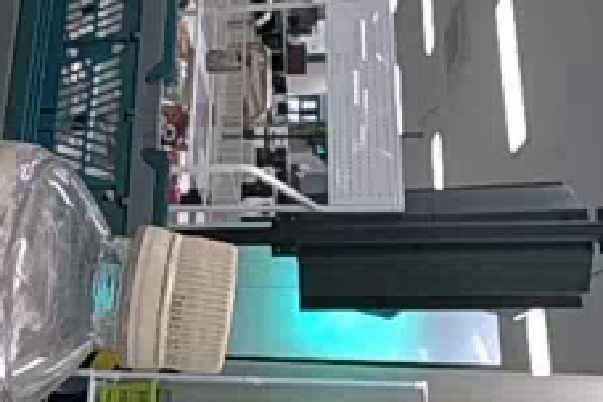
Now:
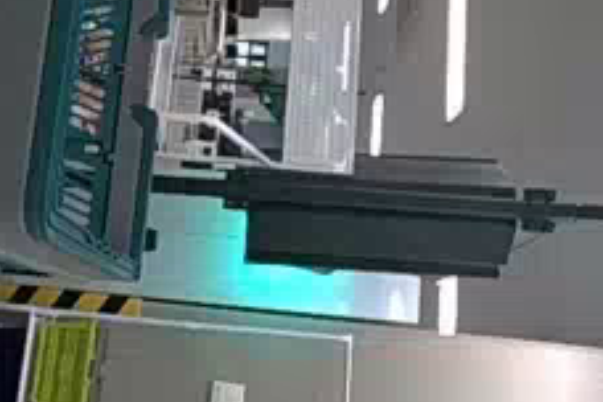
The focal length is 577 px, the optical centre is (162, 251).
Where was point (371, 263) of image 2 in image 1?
[435, 301]
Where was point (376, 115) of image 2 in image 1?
[436, 155]
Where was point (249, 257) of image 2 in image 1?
[305, 304]
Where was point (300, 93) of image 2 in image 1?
[341, 135]
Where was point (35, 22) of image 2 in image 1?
[2, 60]
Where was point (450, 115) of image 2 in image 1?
[514, 147]
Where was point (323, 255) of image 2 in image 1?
[384, 296]
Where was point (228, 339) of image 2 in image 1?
[295, 394]
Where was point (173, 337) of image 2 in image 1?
[236, 394]
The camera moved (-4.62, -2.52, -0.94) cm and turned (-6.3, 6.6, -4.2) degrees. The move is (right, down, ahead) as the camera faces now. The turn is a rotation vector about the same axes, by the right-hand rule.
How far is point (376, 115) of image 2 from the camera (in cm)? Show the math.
In image 1: (436, 155)
Lens distortion: small
Without the rotation = (436, 155) rotated by (6.3, -6.6, 4.2) degrees = (372, 112)
Parallax in x = 372 - 376 = -4 px, too small to triangulate
Estimated depth ≈ 655.4 cm
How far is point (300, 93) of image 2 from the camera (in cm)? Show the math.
In image 1: (341, 135)
Lens distortion: small
Without the rotation = (341, 135) rotated by (6.3, -6.6, 4.2) degrees = (284, 83)
Parallax in x = 284 - 300 = -16 px
Pixels from centre = 284 - 162 = 122 px
Depth = (focal length × move right - pixels from centre × move ahead) / parallax = (577 × (-4.62) - 122 × (-0.94)) / (-16) = (-2665.74 - (-114.68)) / (-16) = -2551.06 / (-16) = 159.4 cm
